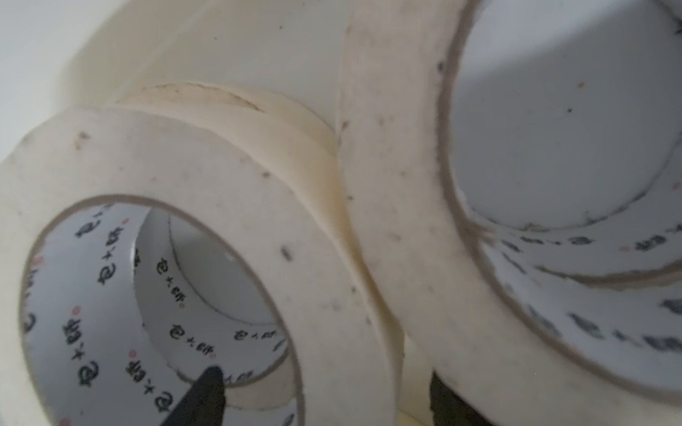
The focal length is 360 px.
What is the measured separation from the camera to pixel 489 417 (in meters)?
0.069

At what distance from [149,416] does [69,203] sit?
71 mm

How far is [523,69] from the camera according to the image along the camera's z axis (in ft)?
0.374

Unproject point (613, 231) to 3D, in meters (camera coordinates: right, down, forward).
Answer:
(0.081, 0.005, 0.111)

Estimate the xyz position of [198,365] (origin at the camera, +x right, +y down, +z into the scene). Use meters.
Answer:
(-0.052, 0.051, 0.134)

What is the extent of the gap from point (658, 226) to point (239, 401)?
5.14 inches

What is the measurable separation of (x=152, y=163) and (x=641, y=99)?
0.137 m

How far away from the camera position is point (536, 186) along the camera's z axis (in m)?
0.122

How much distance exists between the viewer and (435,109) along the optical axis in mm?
60

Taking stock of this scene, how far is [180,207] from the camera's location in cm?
7.8

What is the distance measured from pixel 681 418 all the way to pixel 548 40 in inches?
3.72

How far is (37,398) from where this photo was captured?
0.333 ft

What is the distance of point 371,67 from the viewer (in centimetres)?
6.1

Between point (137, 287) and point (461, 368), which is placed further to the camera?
point (137, 287)

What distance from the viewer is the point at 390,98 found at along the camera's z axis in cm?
6.1

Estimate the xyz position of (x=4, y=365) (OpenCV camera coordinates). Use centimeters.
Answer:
(-9.3, 3.9, 10.1)

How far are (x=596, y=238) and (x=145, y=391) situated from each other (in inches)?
5.90

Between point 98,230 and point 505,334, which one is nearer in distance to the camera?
point 505,334

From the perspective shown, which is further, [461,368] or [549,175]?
[549,175]

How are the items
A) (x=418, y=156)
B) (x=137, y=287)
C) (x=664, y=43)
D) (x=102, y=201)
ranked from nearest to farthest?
(x=418, y=156) → (x=102, y=201) → (x=664, y=43) → (x=137, y=287)

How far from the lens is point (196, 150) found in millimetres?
73

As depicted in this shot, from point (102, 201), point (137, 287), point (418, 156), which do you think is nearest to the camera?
point (418, 156)

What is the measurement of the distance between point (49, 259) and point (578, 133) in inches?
6.26
